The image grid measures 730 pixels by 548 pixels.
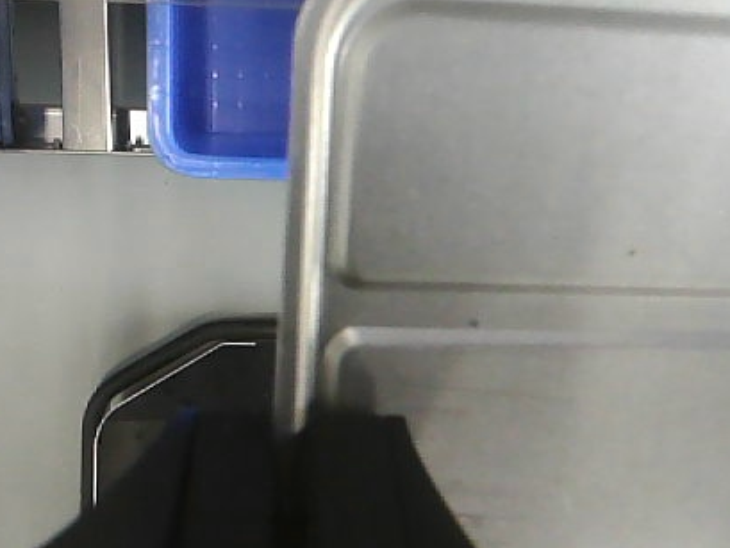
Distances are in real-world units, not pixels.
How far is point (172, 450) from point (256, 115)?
0.785m

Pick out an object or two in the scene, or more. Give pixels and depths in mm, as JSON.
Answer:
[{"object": "tray", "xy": [577, 165], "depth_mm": 124}]

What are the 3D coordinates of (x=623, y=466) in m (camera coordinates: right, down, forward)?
(0.038, 0.029, 0.138)

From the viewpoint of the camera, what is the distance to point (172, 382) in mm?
998

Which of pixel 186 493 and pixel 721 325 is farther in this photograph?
pixel 721 325

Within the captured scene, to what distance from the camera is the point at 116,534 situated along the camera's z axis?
83 mm

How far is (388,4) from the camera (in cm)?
11.6

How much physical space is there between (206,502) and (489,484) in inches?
2.12

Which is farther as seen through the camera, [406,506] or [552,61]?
[552,61]

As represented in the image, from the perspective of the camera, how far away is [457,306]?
4.90 inches

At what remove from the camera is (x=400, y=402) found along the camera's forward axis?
4.98 inches

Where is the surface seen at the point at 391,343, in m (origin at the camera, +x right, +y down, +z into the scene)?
(0.004, 0.010, 0.123)

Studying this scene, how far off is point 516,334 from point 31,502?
36.84 inches

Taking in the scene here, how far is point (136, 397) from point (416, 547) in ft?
3.062

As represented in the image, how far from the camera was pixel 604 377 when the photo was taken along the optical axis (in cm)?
13.4

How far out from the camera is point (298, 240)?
0.385 feet

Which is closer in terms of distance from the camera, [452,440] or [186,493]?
[186,493]

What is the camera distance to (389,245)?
120mm
